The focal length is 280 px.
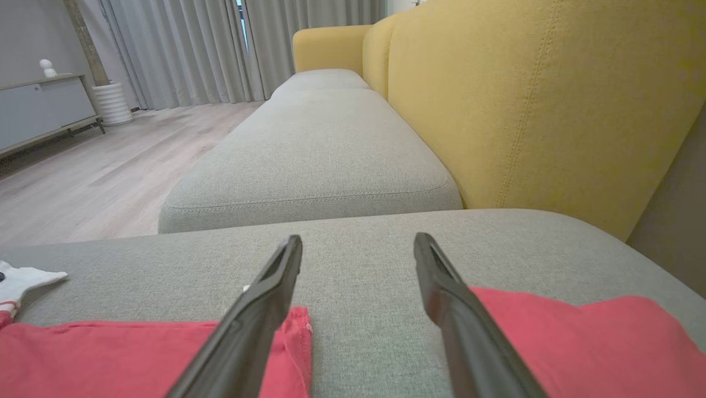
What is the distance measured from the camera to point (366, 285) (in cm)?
22.0

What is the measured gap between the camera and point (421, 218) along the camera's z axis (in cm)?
34.1

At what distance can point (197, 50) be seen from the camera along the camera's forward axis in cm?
308.3

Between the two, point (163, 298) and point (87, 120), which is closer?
point (163, 298)

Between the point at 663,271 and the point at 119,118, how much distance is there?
3562 mm

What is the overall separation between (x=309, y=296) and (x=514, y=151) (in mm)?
372

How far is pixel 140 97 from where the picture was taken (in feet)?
10.62

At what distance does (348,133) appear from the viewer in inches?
25.82

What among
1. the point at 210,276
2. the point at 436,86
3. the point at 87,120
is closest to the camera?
the point at 210,276

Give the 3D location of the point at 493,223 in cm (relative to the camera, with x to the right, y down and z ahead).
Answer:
(16.4, 2.8, 32.0)

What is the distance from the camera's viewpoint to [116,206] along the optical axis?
1187 mm

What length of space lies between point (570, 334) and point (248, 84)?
12.081 ft

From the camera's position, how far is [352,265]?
245mm

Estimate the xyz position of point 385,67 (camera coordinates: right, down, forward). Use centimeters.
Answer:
(15.8, -63.5, 139.2)

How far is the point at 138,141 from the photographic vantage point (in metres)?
2.10

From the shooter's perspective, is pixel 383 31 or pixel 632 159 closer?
pixel 632 159

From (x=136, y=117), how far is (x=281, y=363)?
3.70 meters
